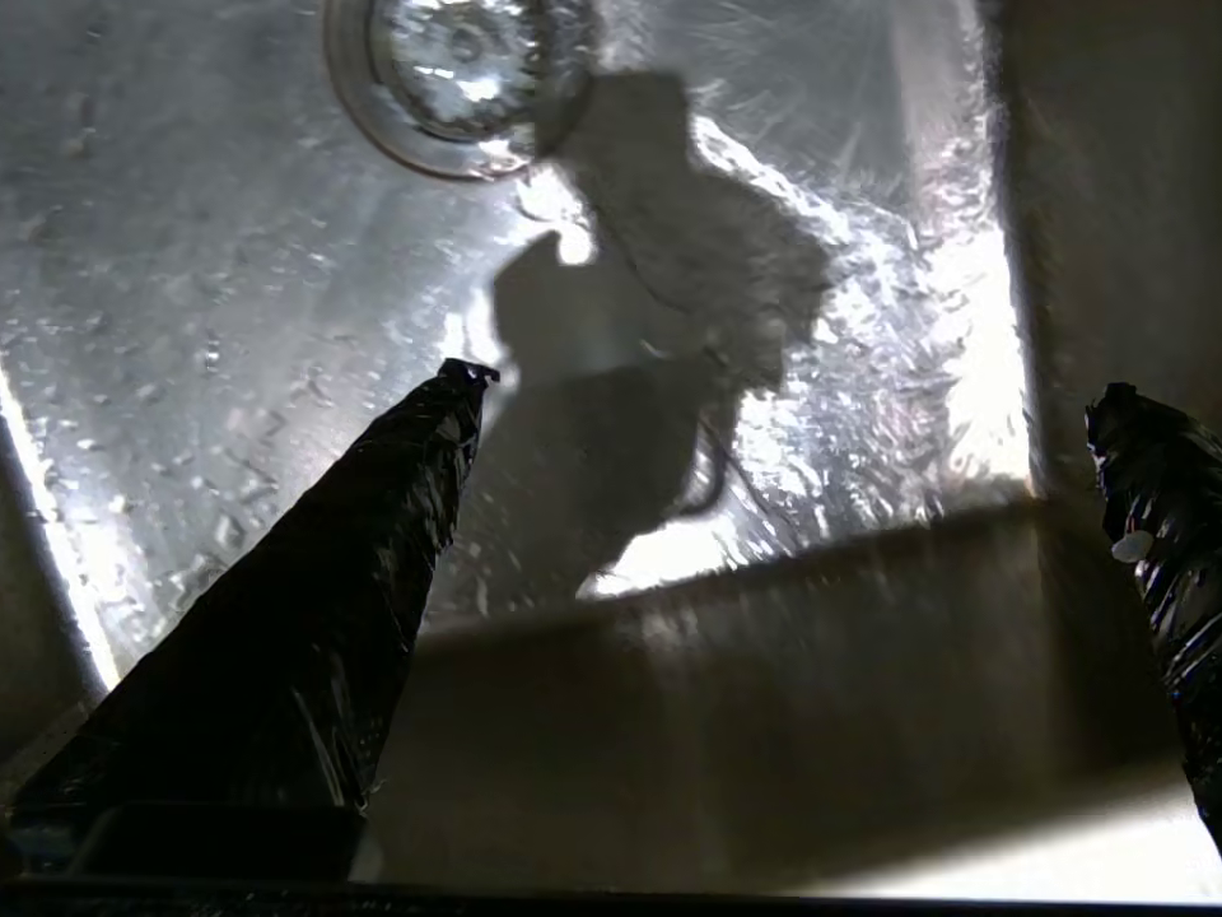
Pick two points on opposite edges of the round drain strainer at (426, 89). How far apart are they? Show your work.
Real size ≈ 10.2 cm
Edges: (337, 89), (584, 89)
Size in the image = 584 - 337 = 247 px
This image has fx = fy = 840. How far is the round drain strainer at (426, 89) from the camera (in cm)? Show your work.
Depth = focal length · real size / size in the image = 840 · 10.2 / 247 = 34.7 cm
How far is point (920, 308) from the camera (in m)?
0.388
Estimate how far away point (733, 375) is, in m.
0.387
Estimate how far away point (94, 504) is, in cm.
36.6
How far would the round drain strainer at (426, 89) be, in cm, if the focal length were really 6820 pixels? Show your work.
Depth = focal length · real size / size in the image = 6820 · 10.2 / 247 = 281.6 cm
